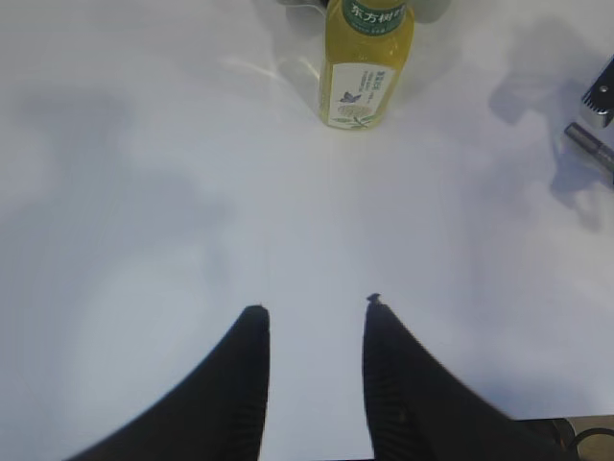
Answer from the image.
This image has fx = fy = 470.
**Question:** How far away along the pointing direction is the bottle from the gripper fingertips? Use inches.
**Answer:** About 8.9 inches.

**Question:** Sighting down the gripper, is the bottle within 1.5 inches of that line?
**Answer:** no

